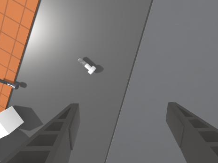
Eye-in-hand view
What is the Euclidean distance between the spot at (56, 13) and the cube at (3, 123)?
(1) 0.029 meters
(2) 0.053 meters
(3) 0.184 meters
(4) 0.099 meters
3
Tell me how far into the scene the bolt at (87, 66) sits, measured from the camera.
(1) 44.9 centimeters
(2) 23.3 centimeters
2
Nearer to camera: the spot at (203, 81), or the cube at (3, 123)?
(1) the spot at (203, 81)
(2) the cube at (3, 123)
2
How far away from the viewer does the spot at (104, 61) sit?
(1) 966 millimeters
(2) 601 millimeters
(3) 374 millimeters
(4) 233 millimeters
4
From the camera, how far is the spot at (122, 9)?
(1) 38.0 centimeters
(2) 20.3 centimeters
2
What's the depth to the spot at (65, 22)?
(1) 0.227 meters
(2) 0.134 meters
1
